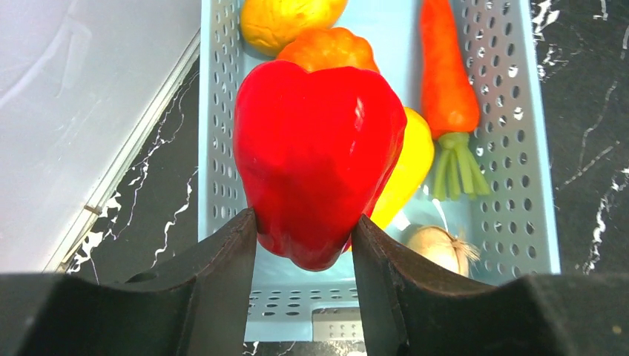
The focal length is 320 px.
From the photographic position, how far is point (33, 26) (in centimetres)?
18.2

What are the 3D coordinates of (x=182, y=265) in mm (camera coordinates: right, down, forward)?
(-34, 22, 85)

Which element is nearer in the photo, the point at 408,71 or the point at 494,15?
the point at 494,15

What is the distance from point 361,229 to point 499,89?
0.175m

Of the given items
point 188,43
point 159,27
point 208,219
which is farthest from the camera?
point 188,43

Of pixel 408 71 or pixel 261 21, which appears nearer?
pixel 261 21

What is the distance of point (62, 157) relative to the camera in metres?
0.246

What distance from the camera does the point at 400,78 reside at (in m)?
0.281

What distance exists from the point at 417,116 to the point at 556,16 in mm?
183

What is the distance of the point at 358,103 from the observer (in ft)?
0.318

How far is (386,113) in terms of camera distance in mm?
101

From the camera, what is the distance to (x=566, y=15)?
0.949 ft

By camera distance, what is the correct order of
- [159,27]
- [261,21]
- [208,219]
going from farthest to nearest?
1. [159,27]
2. [261,21]
3. [208,219]

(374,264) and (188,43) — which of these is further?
(188,43)

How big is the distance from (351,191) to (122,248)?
0.800 feet

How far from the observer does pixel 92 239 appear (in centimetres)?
27.4

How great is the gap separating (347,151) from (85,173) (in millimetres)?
270

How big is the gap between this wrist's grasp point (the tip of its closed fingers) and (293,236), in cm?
1.7

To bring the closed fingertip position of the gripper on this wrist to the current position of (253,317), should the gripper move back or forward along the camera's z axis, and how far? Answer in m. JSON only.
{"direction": "forward", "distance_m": 0.037}

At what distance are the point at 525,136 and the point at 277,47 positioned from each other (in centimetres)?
18.9

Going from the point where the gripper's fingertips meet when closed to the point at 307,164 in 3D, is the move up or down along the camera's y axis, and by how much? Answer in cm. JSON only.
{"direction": "up", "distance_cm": 2.3}

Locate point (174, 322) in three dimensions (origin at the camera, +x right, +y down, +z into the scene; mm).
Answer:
(-24, 25, 57)

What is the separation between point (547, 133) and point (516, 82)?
0.103 m

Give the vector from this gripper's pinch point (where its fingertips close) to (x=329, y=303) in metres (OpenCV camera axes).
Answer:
(0.016, 0.062, 0.060)

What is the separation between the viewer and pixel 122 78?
0.259 metres

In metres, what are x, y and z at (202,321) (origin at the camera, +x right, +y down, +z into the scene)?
(-0.024, 0.031, 0.071)

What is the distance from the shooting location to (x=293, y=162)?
107 mm
